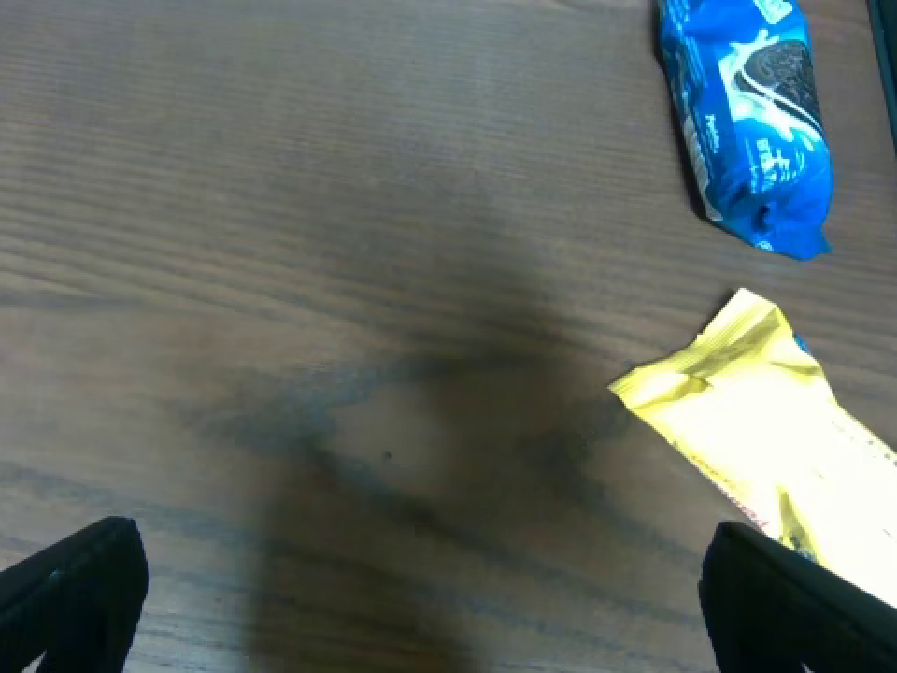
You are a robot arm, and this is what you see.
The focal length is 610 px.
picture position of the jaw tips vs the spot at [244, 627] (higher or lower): higher
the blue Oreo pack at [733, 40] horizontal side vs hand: right
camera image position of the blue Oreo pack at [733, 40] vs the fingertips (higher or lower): higher
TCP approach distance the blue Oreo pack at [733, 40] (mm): 193
